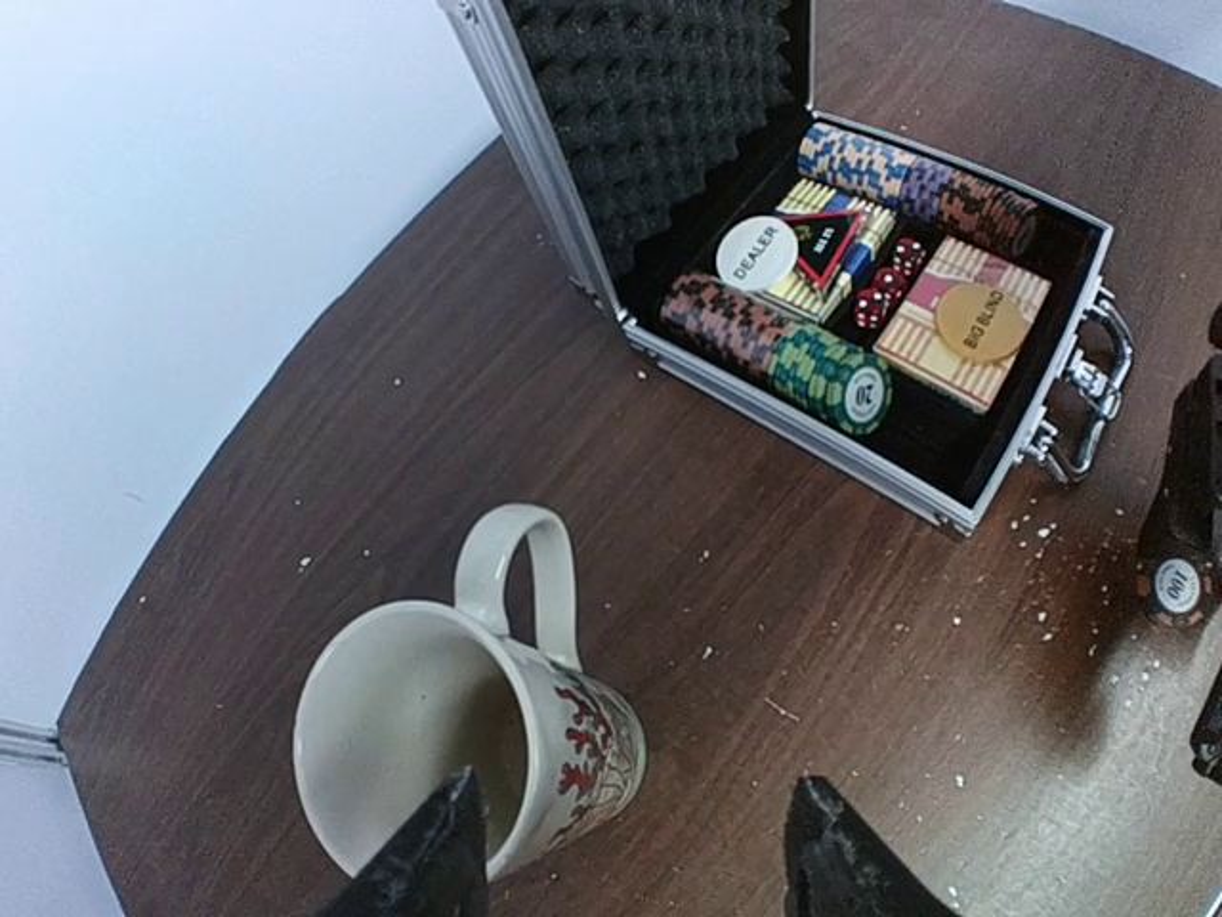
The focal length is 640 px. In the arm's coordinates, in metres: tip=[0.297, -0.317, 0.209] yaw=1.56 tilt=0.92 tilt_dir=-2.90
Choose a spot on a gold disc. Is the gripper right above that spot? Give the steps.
Gold disc: at (980, 321)
Spot straight below the gripper: (769, 782)
Gap right in the picture ~ 0.128 m
Gap up in the picture ~ 0.199 m
Picture right, in the arm's axes = (cos(yaw), sin(yaw)) = (cos(1.56), sin(1.56)) = (0.011, 1.000)
Picture up, in the arm's axes = (-sin(yaw), cos(yaw)) = (-1.000, 0.011)
Move = gap right * picture right + gap up * picture up = 0.128 * (0.011, 1.000) + 0.199 * (-1.000, 0.011) = (-0.198, 0.130) m
Target = tip + move = (0.297, -0.317) + (-0.198, 0.130) = (0.099, -0.187) m
Length of the move = sqrt((-0.198)**2 + 0.130**2) = 0.237 m
Lined up (within 0.02 m)? 0.237 >= 0.02, so no
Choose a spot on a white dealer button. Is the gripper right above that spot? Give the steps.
White dealer button: at (758, 255)
Spot straight below the gripper: (769, 782)
Gap right in the picture ~ 0.020 m
Gap up in the picture ~ 0.258 m
Picture right, in the arm's axes = (cos(yaw), sin(yaw)) = (cos(1.56), sin(1.56)) = (0.011, 1.000)
Picture up, in the arm's axes = (-sin(yaw), cos(yaw)) = (-1.000, 0.011)
Move = gap right * picture right + gap up * picture up = 0.020 * (0.011, 1.000) + 0.258 * (-1.000, 0.011) = (-0.258, 0.023) m
Target = tip + move = (0.297, -0.317) + (-0.258, 0.023) = (0.039, -0.294) m
Length of the move = sqrt((-0.258)**2 + 0.023**2) = 0.259 m
Lined up (within 0.02 m)? 0.259 >= 0.02, so no
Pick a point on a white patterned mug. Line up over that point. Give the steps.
White patterned mug: at (478, 736)
Spot straight below the gripper: (769, 782)
Gap right in the picture ~ -0.125 m
Gap up in the picture ~ 0.020 m
Picture right, in the arm's axes = (cos(yaw), sin(yaw)) = (cos(1.56), sin(1.56)) = (0.011, 1.000)
Picture up, in the arm's axes = (-sin(yaw), cos(yaw)) = (-1.000, 0.011)
Move = gap right * picture right + gap up * picture up = -0.125 * (0.011, 1.000) + 0.020 * (-1.000, 0.011) = (-0.021, -0.125) m
Target = tip + move = (0.297, -0.317) + (-0.021, -0.125) = (0.276, -0.442) m
Length of the move = sqrt((-0.021)**2 + (-0.125)**2) = 0.127 m
Lined up before moving (within 0.02 m)? 0.127 >= 0.02, so no
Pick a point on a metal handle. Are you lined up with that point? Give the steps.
Metal handle: at (1093, 388)
Spot straight below the gripper: (769, 782)
Gap right in the picture ~ 0.179 m
Gap up in the picture ~ 0.159 m
Picture right, in the arm's axes = (cos(yaw), sin(yaw)) = (cos(1.56), sin(1.56)) = (0.011, 1.000)
Picture up, in the arm's axes = (-sin(yaw), cos(yaw)) = (-1.000, 0.011)
Move = gap right * picture right + gap up * picture up = 0.179 * (0.011, 1.000) + 0.159 * (-1.000, 0.011) = (-0.157, 0.181) m
Target = tip + move = (0.297, -0.317) + (-0.157, 0.181) = (0.140, -0.136) m
Length of the move = sqrt((-0.157)**2 + 0.181**2) = 0.240 m
Lined up (within 0.02 m)? 0.240 >= 0.02, so no
